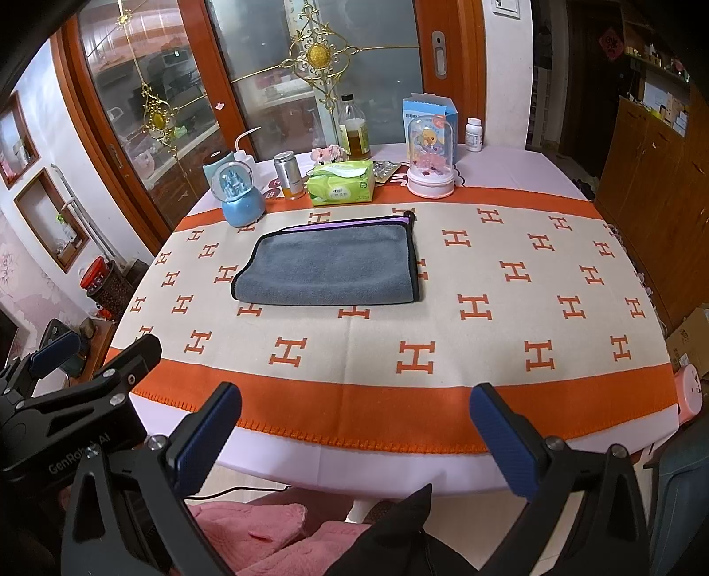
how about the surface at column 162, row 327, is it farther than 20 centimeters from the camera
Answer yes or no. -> yes
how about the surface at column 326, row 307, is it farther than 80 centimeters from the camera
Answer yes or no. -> no
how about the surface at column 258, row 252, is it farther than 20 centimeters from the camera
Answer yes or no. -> yes
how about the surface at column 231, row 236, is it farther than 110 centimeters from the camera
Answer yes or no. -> no
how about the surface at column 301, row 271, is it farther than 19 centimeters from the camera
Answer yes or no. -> yes
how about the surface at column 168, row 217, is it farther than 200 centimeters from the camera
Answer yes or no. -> no
